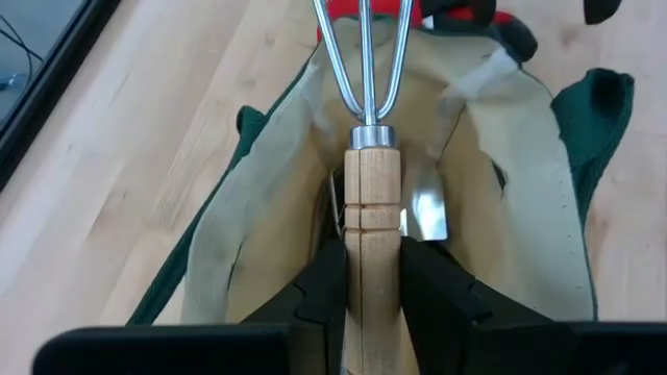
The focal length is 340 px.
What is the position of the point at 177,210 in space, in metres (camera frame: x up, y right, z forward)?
(-0.017, -0.133, 0.282)

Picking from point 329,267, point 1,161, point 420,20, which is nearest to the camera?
point 329,267

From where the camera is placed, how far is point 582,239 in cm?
10.7

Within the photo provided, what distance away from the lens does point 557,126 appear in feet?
0.406

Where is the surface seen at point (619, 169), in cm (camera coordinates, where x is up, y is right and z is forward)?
(1.6, 20.5, 24.1)

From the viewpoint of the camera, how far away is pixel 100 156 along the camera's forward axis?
31.3cm

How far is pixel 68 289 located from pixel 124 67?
0.222 metres

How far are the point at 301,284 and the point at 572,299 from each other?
0.283 feet

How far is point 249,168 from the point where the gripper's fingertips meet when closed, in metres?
0.056

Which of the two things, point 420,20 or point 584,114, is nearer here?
point 584,114

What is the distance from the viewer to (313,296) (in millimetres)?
67

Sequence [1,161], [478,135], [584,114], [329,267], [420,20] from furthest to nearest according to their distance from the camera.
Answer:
1. [1,161]
2. [420,20]
3. [478,135]
4. [584,114]
5. [329,267]

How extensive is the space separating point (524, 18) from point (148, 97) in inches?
14.11

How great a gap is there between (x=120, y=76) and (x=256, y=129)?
0.300 m

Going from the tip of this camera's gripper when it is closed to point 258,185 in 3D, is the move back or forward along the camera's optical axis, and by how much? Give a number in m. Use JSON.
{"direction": "forward", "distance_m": 0.024}

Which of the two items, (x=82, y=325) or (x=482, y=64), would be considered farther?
(x=82, y=325)

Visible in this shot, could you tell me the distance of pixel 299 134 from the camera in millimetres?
142

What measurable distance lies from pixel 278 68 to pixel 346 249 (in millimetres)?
264

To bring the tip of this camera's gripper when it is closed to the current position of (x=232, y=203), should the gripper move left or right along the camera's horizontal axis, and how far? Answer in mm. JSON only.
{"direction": "left", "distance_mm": 49}

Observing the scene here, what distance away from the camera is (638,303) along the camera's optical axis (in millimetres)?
212

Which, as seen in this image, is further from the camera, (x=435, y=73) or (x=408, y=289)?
(x=435, y=73)

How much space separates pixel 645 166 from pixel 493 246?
0.195 metres

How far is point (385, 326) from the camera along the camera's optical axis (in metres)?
0.095

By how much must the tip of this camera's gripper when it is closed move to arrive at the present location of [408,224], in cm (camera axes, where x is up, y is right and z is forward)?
(-0.1, 3.4, 9.7)

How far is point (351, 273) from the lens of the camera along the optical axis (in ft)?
0.320

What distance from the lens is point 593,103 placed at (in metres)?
0.123

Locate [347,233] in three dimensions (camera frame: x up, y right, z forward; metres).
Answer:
(-0.013, 0.003, 0.100)
